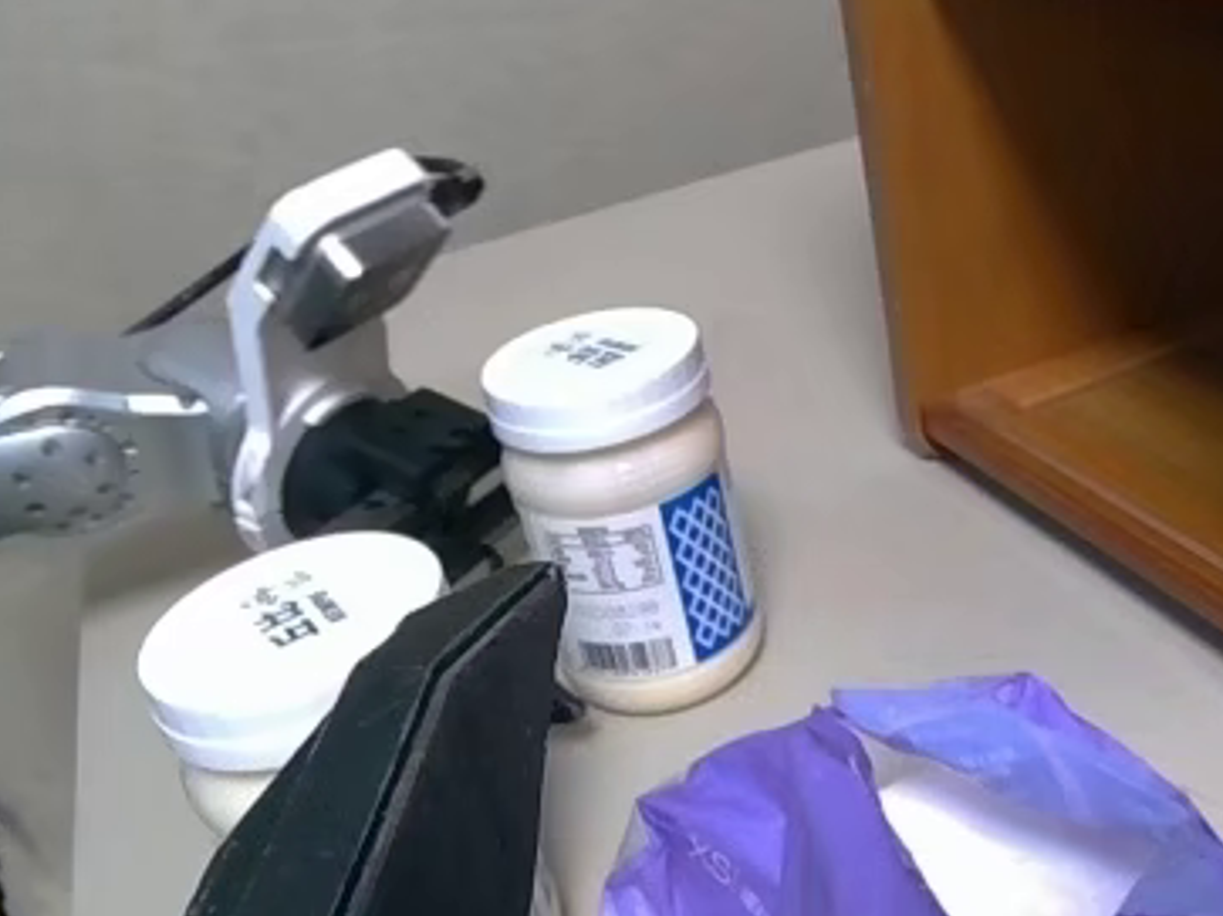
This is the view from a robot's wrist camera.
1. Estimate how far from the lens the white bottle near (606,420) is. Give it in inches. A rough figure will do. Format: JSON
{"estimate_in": 12}
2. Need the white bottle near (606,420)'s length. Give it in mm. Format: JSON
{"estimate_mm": 98}
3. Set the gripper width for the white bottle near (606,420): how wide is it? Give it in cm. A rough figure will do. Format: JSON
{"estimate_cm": 5}
